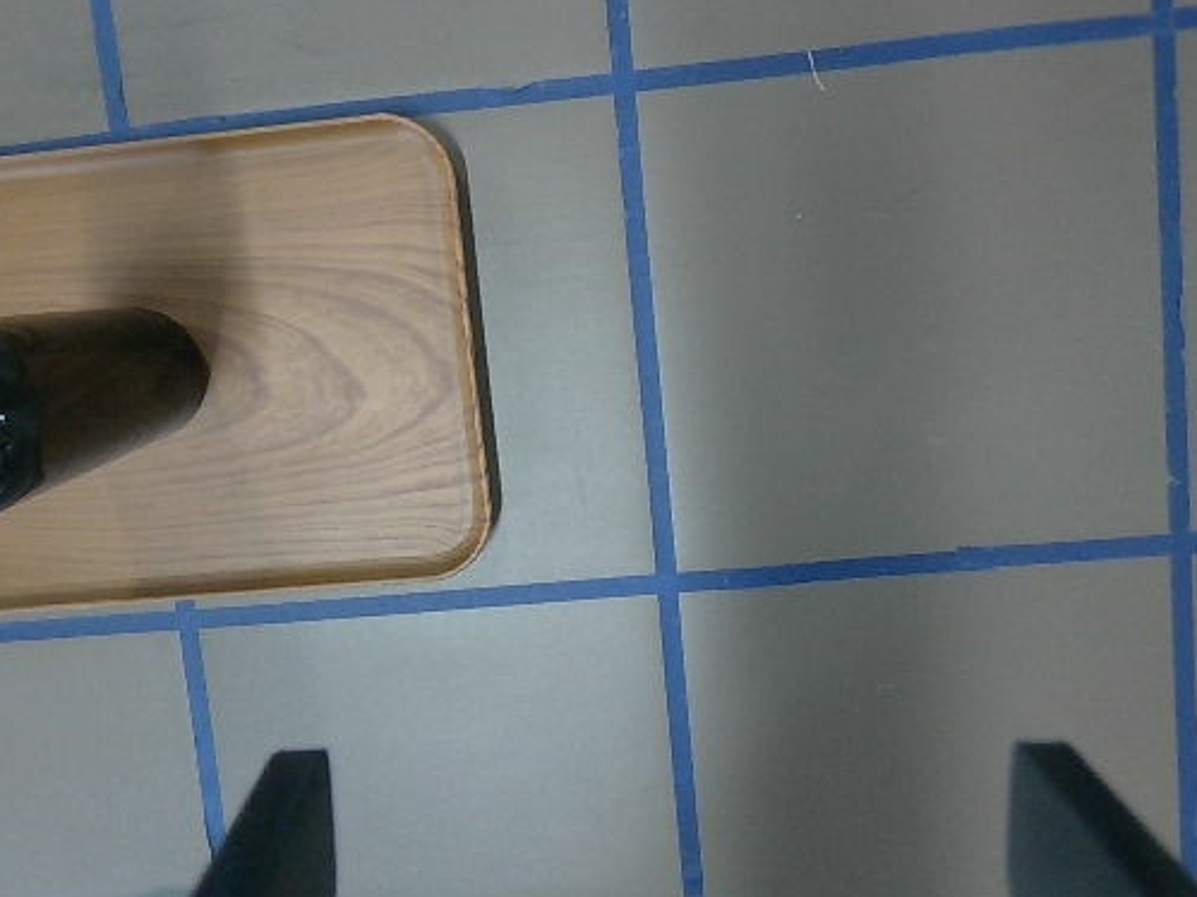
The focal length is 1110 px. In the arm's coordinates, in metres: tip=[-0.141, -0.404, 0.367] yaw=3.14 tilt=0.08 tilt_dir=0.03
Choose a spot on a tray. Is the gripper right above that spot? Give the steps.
Tray: pixel (301, 245)
Spot straight below the gripper: (662, 411)
Offset right in the picture ≈ -0.172 m
Offset up in the picture ≈ 0.081 m
Picture right, in the arm's axes = (cos(yaw), sin(yaw)) = (cos(3.14), sin(3.14)) = (-1.000, 0.002)
Picture up, in the arm's axes = (-sin(yaw), cos(yaw)) = (-0.002, -1.000)
Move = offset right × picture right + offset up × picture up = -0.172 × (-1.000, 0.002) + 0.081 × (-0.002, -1.000) = (0.172, -0.081) m
Goal = tip + move = (-0.141, -0.404) + (0.172, -0.081) = (0.031, -0.485) m
Distance to move = √(0.172² + (-0.081)²) = 0.190 m
Lined up (within 0.02 m)? 0.190 ≥ 0.02, so no
